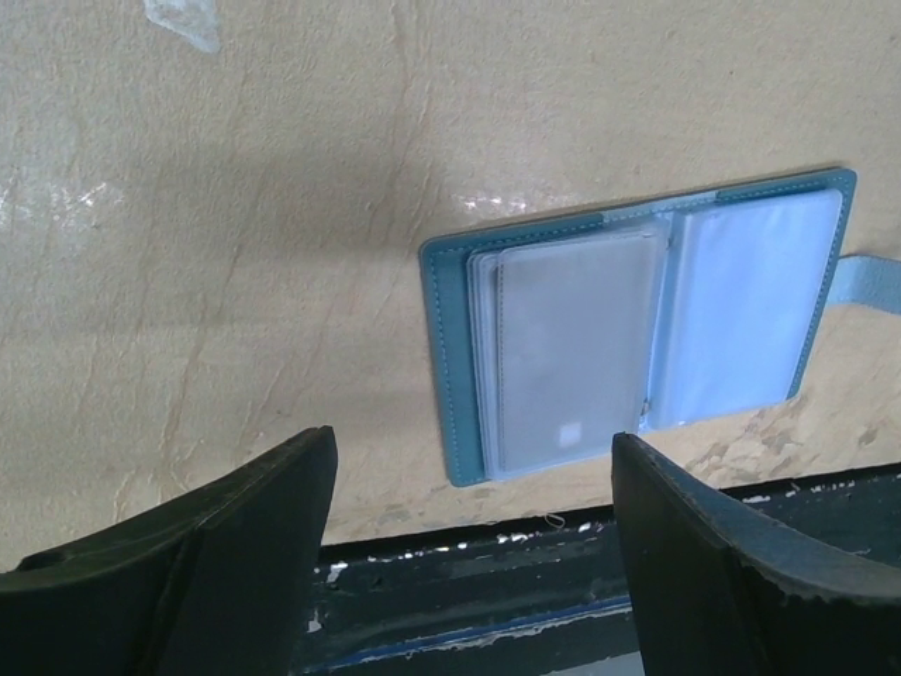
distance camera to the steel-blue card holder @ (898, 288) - 234 mm
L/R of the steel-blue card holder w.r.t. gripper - right
